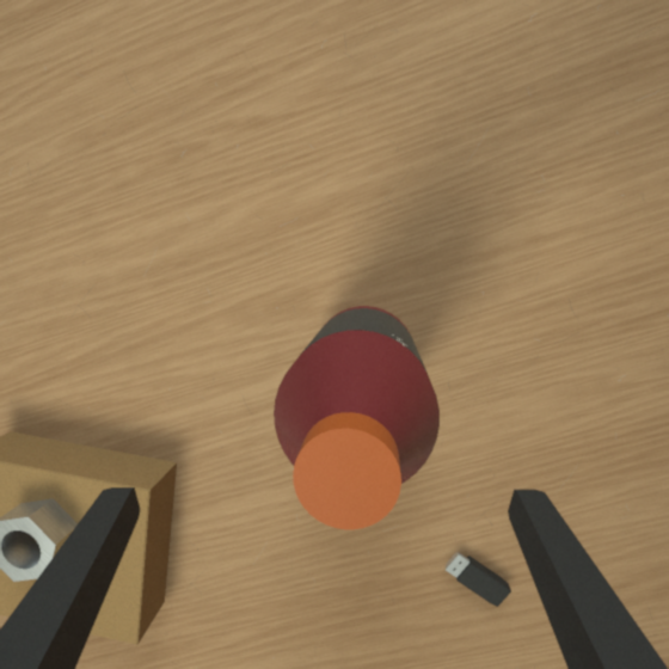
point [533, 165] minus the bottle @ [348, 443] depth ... 0.132 m
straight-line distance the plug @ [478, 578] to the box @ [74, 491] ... 0.258 m
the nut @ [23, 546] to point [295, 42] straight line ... 0.340 m
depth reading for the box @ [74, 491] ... 0.275 m
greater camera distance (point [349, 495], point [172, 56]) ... Point [172, 56]
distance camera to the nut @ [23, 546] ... 0.275 m
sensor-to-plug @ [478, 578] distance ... 0.290 m
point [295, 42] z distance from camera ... 0.256 m
